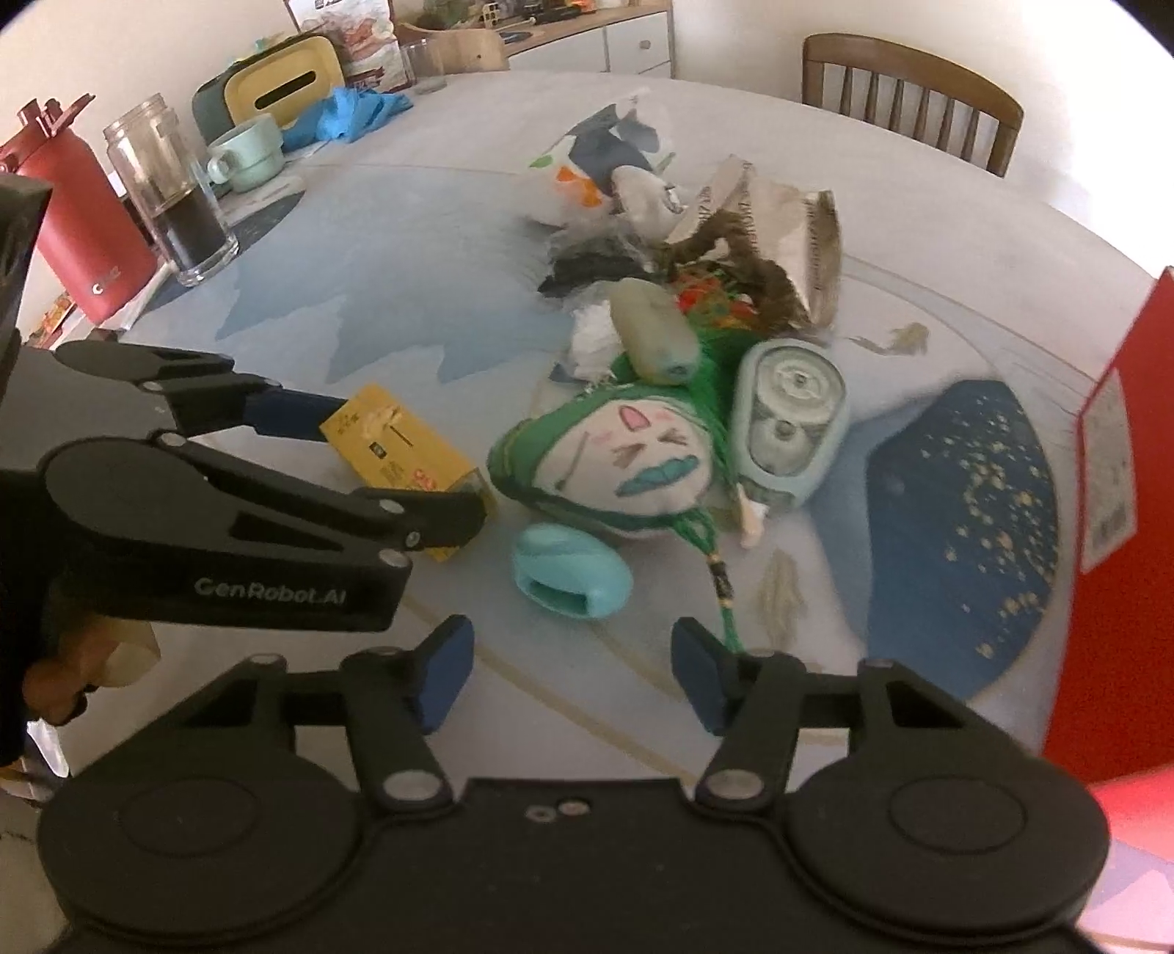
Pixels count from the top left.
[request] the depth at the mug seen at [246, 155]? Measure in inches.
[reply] 16.6 in.
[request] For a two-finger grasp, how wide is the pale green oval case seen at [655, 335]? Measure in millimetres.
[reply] I'd estimate 26 mm.
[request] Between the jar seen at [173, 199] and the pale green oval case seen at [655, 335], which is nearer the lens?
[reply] Pretty sure it's the pale green oval case.
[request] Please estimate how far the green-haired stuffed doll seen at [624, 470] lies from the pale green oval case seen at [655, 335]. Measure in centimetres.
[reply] approx 6.0 cm
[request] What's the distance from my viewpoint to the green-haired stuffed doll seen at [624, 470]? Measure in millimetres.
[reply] 157 mm or so.
